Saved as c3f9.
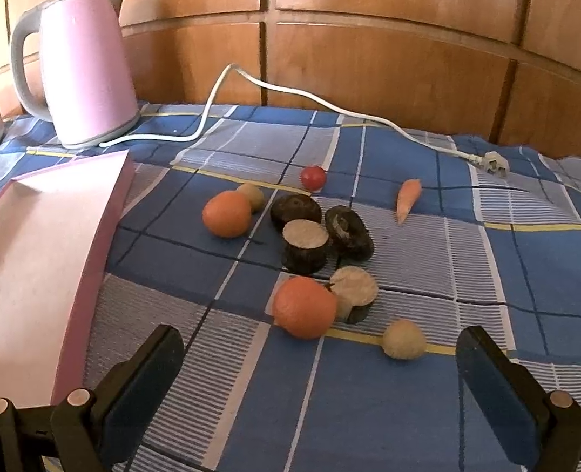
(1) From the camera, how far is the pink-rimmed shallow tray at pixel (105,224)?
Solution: 25.1 cm
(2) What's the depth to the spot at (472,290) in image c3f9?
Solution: 23.5 cm
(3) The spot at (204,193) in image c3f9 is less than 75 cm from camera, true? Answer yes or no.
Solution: Yes
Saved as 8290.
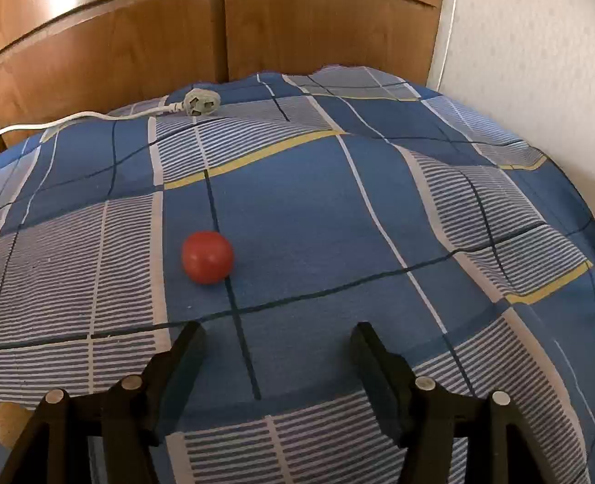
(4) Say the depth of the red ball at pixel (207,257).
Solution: 12.5 cm
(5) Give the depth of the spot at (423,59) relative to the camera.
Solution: 42.0 cm
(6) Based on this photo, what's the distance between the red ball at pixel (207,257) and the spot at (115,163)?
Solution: 15.6 cm
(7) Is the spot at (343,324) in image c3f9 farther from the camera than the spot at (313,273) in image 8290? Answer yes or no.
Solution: Yes
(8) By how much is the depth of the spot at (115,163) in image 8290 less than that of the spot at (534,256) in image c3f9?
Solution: 6.1 cm
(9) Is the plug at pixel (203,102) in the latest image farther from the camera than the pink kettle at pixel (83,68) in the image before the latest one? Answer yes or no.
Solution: No
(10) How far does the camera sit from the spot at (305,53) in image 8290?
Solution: 36.1 cm
